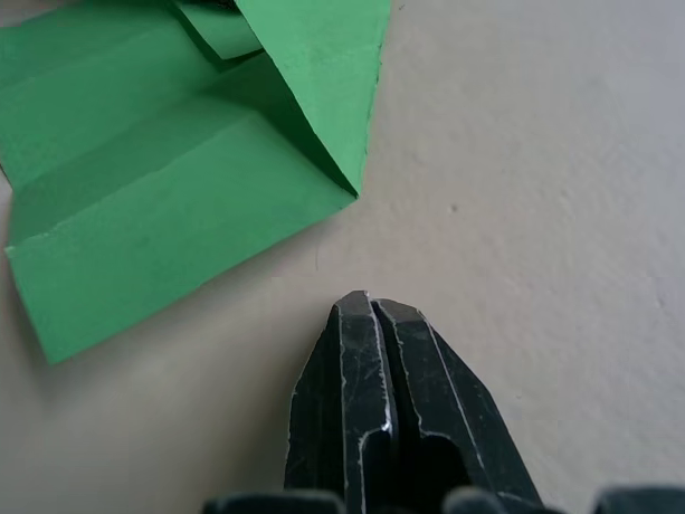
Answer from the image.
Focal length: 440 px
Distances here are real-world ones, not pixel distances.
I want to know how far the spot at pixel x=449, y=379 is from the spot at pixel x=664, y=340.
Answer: about 0.065 m
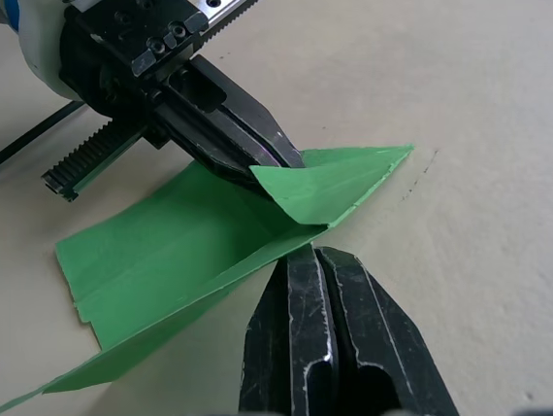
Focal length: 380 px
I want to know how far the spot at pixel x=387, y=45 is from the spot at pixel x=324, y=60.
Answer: about 0.036 m
